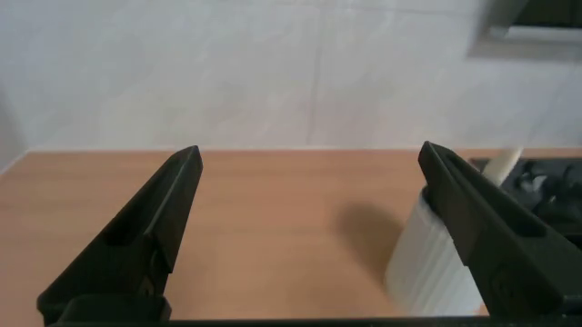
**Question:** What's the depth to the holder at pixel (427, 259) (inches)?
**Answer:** 16.2 in

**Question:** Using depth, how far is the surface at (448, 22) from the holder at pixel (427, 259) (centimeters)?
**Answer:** 60.5 cm

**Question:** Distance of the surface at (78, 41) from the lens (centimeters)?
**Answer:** 64.6 cm

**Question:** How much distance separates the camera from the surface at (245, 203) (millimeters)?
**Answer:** 639 mm

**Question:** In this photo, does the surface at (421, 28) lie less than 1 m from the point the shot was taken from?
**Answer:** Yes

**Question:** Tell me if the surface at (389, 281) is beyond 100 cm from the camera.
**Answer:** No

